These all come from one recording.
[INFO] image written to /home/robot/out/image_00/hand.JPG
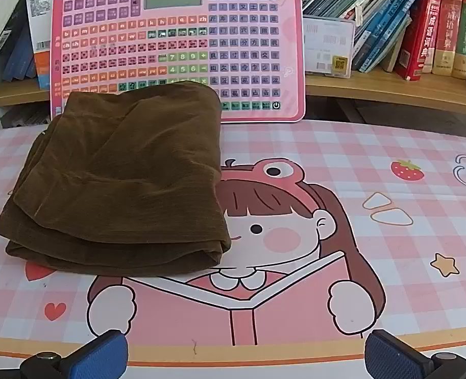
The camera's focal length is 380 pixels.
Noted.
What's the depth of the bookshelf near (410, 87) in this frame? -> 0.493 metres.
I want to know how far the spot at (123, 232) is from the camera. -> 0.243 metres.
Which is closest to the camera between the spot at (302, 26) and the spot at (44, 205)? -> The spot at (44, 205).
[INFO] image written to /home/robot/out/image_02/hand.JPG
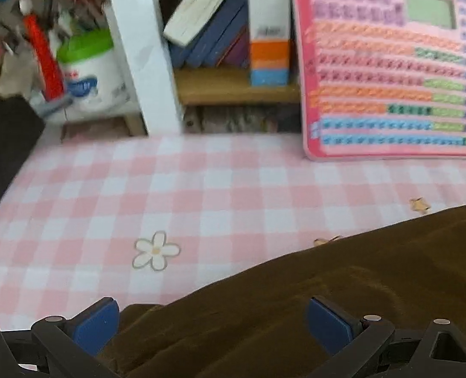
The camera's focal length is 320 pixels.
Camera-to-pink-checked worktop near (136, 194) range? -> 0.291 metres.
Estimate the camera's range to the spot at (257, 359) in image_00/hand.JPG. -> 0.205 metres.
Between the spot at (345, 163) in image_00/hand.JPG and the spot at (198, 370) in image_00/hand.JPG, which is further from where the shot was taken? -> The spot at (345, 163) in image_00/hand.JPG.
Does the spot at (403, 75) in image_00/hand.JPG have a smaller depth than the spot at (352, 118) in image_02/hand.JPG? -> No.
